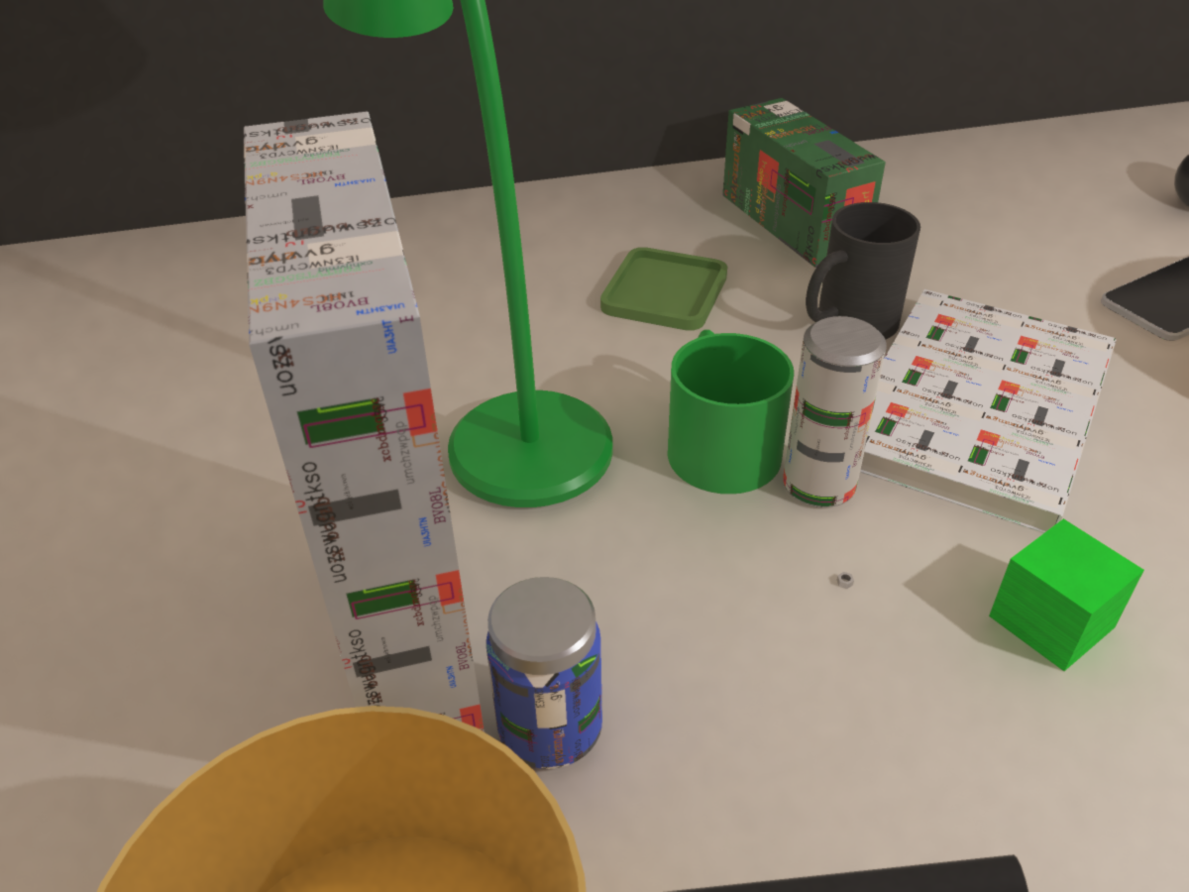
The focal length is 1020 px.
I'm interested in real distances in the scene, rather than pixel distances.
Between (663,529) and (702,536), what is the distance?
0.028 metres

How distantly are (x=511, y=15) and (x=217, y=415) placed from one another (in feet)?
1.609

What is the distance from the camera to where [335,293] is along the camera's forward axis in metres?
0.388

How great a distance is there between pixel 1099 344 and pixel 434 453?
0.644 metres

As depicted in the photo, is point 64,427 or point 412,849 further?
point 64,427

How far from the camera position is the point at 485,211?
1068mm

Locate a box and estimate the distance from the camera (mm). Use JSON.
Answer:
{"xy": [356, 410], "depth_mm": 396}

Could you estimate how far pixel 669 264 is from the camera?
97.8 centimetres

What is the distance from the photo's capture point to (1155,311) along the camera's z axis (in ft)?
2.936

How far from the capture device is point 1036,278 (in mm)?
954

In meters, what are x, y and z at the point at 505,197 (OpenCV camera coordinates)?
(-0.056, -0.156, 0.637)

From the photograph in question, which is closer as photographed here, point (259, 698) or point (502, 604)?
point (502, 604)

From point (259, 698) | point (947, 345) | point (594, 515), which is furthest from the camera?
point (947, 345)

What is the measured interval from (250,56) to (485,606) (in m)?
0.619

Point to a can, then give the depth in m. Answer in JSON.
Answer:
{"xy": [832, 409], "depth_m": 0.667}

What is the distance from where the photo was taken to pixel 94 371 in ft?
2.848

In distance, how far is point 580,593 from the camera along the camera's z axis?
540 mm

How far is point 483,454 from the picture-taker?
75.3 centimetres

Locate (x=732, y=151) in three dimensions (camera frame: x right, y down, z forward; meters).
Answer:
(0.141, -0.301, 1.039)
